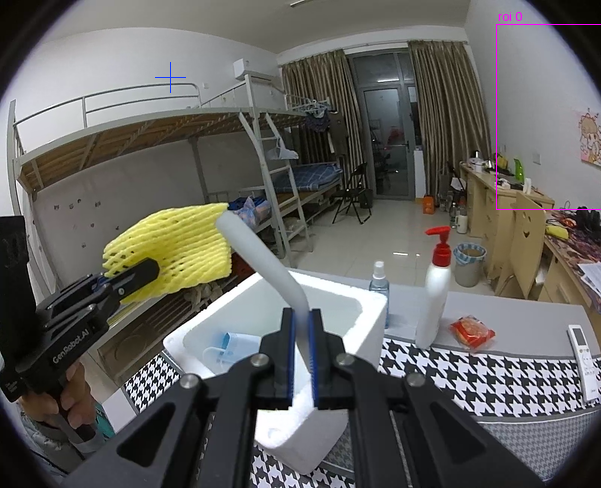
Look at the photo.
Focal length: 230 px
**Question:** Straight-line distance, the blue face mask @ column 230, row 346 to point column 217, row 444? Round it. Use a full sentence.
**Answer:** As the crow flies, the blue face mask @ column 230, row 346 to point column 217, row 444 is 22 cm.

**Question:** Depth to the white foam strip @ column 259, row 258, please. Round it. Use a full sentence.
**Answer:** From the lens, the white foam strip @ column 259, row 258 is about 10 cm away.

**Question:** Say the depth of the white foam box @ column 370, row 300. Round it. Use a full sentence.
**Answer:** The camera is separated from the white foam box @ column 370, row 300 by 22 cm.

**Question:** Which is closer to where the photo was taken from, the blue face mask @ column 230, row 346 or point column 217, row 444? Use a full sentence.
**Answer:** Weighing the blue face mask @ column 230, row 346 against point column 217, row 444 for camera distance, the nearer is point column 217, row 444.

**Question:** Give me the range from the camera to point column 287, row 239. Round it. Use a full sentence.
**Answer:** The image puts point column 287, row 239 at a depth of 202 cm.

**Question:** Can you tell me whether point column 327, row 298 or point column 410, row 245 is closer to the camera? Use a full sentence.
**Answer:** Between point column 327, row 298 and point column 410, row 245, the lens is nearest to point column 327, row 298.

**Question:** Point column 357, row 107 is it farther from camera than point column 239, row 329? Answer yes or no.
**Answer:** Yes

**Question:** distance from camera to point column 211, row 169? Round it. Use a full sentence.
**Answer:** The range from the camera to point column 211, row 169 is 257 cm.

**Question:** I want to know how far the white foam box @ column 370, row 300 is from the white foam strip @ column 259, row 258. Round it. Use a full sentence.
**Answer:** The direct distance between the white foam box @ column 370, row 300 and the white foam strip @ column 259, row 258 works out to 16 cm.

